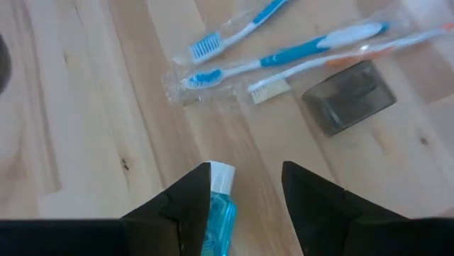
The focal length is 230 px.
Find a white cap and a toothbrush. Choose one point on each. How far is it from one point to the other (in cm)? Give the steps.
White cap: pixel (223, 171), depth ≈ 17.1 cm
Toothbrush: pixel (345, 36), depth ≈ 19.7 cm
Offset in the image plane ≈ 15.3 cm
Depth offset = 19.7 − 17.1 = 2.6 cm
Total distance = √(offset in the image plane² + depth offset²) = √(15.3² + 2.6²) = 15.5 cm
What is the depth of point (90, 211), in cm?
17.5
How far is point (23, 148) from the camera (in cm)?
19.2
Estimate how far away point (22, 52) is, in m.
0.22
